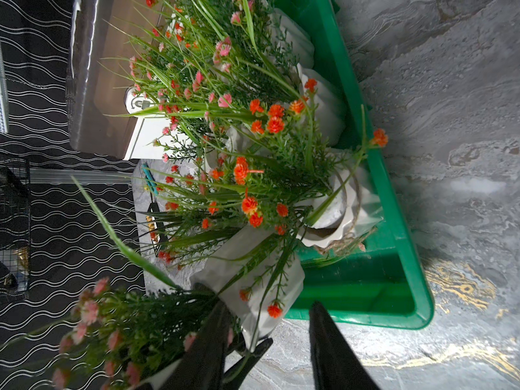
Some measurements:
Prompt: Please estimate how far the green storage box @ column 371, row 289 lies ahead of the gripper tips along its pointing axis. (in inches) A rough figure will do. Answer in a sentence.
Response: I'd say 4 inches.

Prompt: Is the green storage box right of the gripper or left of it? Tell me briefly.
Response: Right.

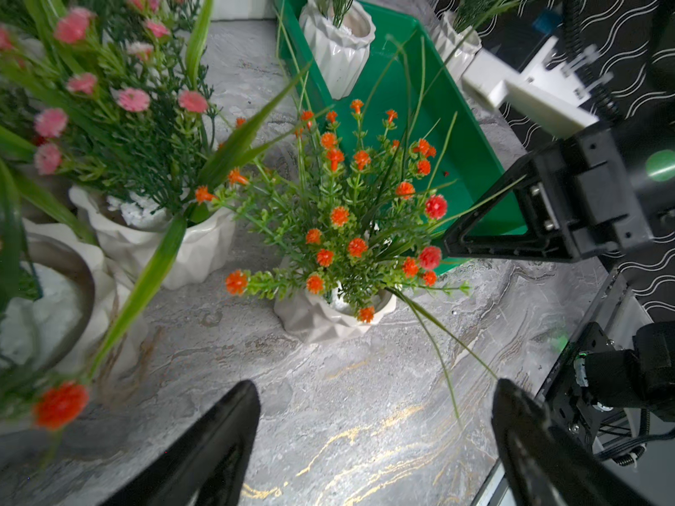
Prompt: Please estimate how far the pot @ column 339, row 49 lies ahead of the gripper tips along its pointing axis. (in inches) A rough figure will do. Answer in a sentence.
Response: I'd say 13 inches.

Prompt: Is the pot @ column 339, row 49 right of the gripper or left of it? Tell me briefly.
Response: Left.

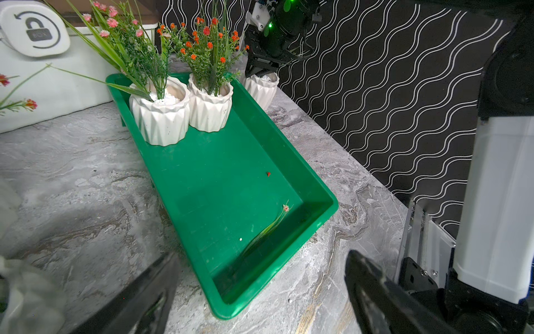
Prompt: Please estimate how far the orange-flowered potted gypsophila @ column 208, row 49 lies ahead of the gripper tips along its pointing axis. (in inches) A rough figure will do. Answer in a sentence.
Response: I'd say 10 inches.

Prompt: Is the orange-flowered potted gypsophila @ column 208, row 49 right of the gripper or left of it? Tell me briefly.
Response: Left.

